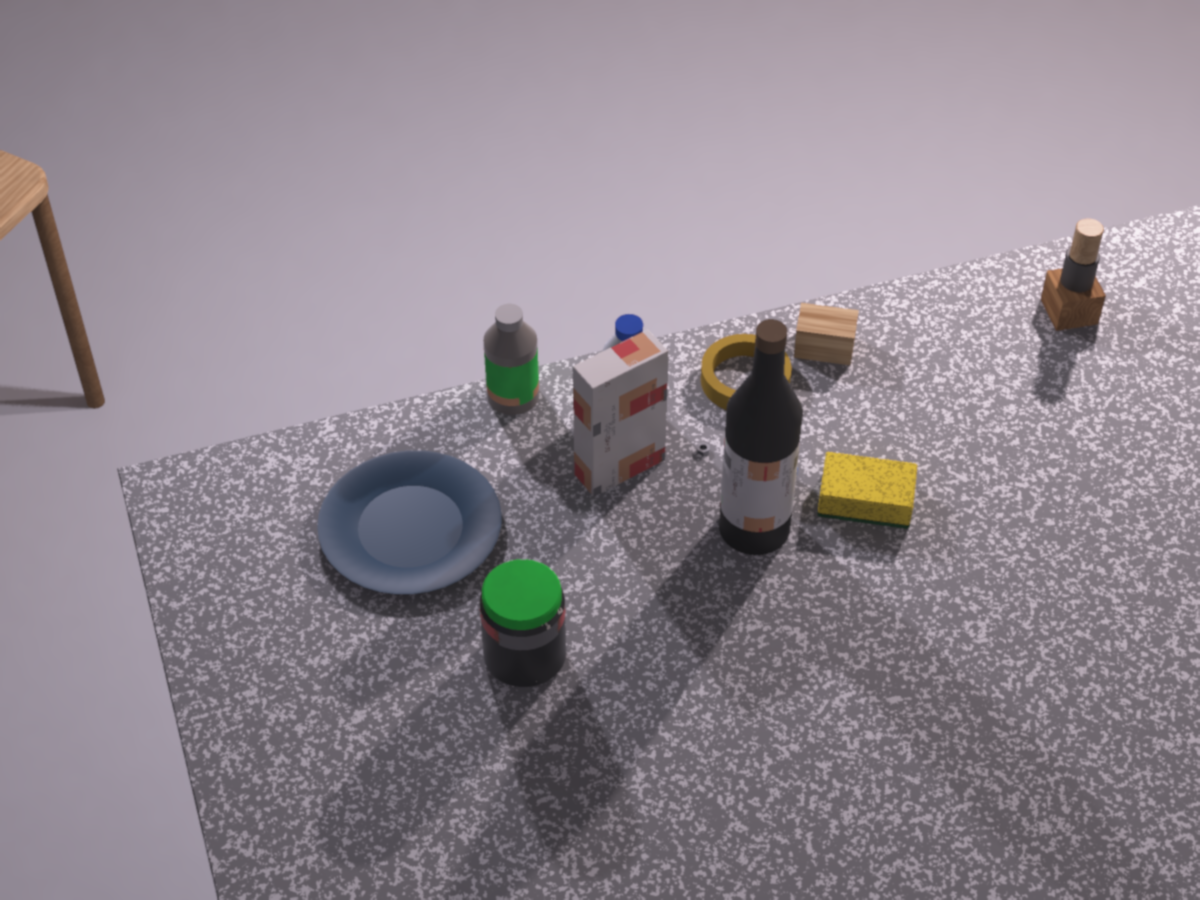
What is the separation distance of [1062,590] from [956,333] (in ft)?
1.23

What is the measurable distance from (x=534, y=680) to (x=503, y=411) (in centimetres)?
37.0

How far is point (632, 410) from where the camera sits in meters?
2.14

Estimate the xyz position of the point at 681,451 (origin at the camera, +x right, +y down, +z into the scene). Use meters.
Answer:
(0.089, 0.002, 2.247)

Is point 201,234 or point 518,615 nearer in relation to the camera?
point 518,615

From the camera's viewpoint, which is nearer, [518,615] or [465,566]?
[518,615]

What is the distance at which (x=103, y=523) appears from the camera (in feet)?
9.86

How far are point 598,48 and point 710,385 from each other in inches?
62.40

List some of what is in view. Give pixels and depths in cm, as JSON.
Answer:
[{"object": "sponge", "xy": [867, 490], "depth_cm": 216.3}, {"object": "block", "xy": [825, 333], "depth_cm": 230.0}]

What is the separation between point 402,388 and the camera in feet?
10.42

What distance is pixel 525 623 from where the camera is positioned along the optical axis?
6.442ft

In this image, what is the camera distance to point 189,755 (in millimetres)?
1997

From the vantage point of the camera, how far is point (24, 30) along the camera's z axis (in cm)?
375.4

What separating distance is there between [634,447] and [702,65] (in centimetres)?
165.3

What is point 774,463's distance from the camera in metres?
2.04

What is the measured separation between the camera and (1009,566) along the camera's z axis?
2.14 metres

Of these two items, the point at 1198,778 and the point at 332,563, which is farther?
the point at 332,563

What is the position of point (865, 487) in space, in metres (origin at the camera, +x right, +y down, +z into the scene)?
(0.280, 0.040, 2.166)
